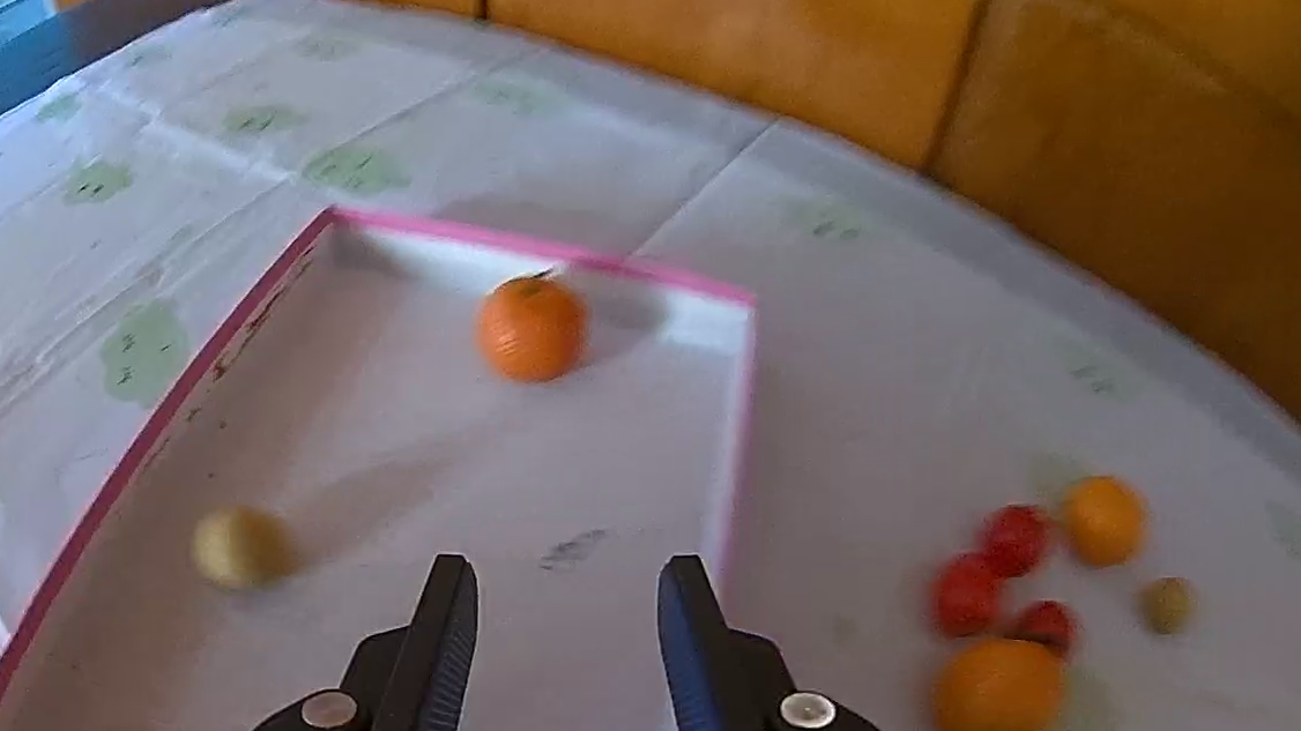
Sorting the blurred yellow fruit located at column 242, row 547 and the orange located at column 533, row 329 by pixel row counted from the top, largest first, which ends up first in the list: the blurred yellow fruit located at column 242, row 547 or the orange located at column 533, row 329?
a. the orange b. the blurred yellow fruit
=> b.
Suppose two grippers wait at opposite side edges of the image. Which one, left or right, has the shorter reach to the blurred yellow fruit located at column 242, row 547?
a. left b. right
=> a.
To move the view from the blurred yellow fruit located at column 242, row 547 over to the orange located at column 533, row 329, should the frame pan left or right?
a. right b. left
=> a.
